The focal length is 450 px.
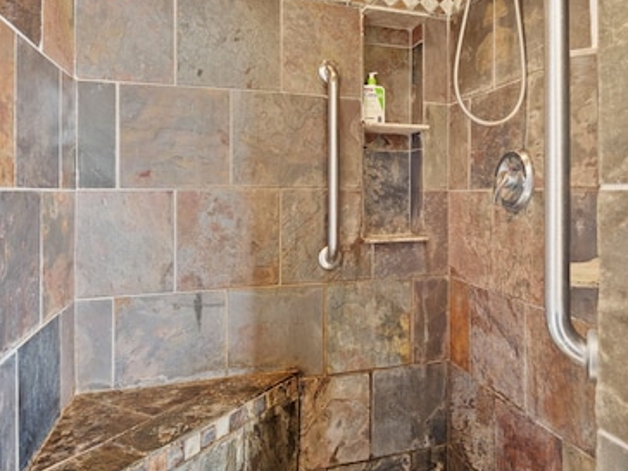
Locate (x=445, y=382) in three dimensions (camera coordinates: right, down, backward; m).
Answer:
(0.49, 0.53, -1.61)

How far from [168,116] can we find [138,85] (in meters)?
0.12

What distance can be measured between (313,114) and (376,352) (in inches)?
32.9

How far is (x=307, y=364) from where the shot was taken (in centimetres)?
152

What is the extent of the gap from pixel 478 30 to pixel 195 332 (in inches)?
51.6

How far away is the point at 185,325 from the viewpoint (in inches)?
57.1

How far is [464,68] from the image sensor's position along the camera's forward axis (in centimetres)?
145

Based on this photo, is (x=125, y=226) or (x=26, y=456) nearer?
(x=26, y=456)

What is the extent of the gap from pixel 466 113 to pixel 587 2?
48 cm

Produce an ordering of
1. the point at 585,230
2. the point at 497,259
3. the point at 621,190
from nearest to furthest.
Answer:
1. the point at 621,190
2. the point at 585,230
3. the point at 497,259

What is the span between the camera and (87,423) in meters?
1.23

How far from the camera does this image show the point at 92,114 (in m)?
1.37

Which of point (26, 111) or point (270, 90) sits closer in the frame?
point (26, 111)

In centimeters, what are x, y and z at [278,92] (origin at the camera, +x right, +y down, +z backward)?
(-10, -46, -144)

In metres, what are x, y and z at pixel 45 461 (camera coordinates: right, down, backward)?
(-0.54, 0.46, -1.06)

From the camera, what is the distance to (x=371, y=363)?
61.4 inches

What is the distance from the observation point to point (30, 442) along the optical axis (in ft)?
3.44

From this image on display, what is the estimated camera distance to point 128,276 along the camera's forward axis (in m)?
1.42

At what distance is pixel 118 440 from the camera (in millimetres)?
1132

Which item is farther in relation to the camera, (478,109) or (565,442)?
(478,109)

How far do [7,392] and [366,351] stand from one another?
37.9 inches

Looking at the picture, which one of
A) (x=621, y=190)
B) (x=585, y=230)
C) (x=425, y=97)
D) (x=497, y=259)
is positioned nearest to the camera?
(x=621, y=190)

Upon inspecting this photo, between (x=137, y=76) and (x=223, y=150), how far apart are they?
1.02 feet
